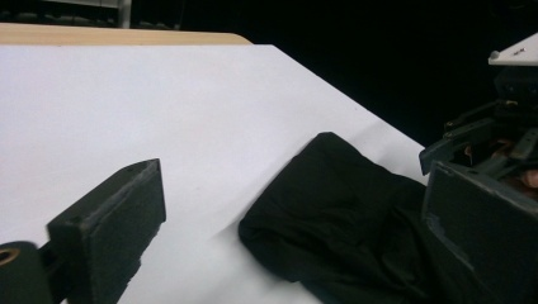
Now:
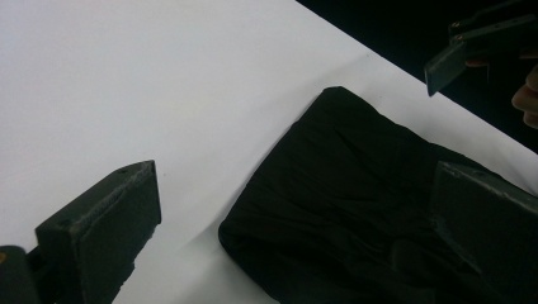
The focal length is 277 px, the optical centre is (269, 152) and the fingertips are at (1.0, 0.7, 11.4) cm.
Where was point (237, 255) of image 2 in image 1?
[251, 245]
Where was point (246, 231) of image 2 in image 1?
[262, 223]
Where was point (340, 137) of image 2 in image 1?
[330, 170]
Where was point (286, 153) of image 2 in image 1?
[288, 178]
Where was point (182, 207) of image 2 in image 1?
[209, 211]
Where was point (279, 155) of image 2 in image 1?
[283, 178]
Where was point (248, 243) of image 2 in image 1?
[261, 234]
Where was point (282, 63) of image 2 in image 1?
[286, 112]
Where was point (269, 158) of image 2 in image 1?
[276, 181]
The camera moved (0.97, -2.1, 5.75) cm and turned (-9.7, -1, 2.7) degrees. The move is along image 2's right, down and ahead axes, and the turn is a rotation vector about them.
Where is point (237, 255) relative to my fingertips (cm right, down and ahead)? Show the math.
Match in image 1: (251, 245)
Lens distortion: small
With the camera's turn undone = (251, 245) rotated by (9.7, 1, -2.7) degrees = (260, 196)
Shift in y = 196 - 255 = -59 px
Pixels from centre = 196 - 152 = 44 px
Depth = (focal length · move down - pixels from centre · move ahead) / shift = (277 · (-2.1) - 44 · 5.75) / (-59) = (-581.7 - 253) / (-59) = -834.7 / (-59) = 14.1 cm
Right of the camera = (x - centre x) · depth / focal length = (237 - 269) · 14.1 / 277 = -1.6 cm
Down from the camera = (y - centre y) · depth / focal length = (255 - 152) · 14.1 / 277 = 5.2 cm
Offset = (right, down, depth) - fingertips = (-1.6, 5.2, 14.1) - (1.0, 0.7, 11.4) = (-2.6, 4.5, 2.7) cm
Would closing now pinch that exact spot? no
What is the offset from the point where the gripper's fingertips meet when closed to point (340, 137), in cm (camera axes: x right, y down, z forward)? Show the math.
Match in image 1: (330, 170)
Lens distortion: small
With the camera's turn undone = (330, 170) rotated by (9.7, 1, -2.7) degrees = (335, 120)
Shift in y = 120 - 137 = -17 px
Pixels from centre = 120 - 152 = -32 px
Depth = (focal length · move down - pixels from centre · move ahead) / shift = (277 · (-2.1) - (-32) · 5.75) / (-17) = (-581.7 - (-184)) / (-17) = -397.7 / (-17) = 23.4 cm
Right of the camera = (x - centre x) · depth / focal length = (340 - 269) · 23.4 / 277 = 6.0 cm
Down from the camera = (y - centre y) · depth / focal length = (137 - 152) · 23.4 / 277 = -1.3 cm
Offset = (right, down, depth) - fingertips = (6.0, -1.3, 23.4) - (1.0, 0.7, 11.4) = (5.0, -2.0, 12.0) cm
Would closing now pinch that exact spot? no
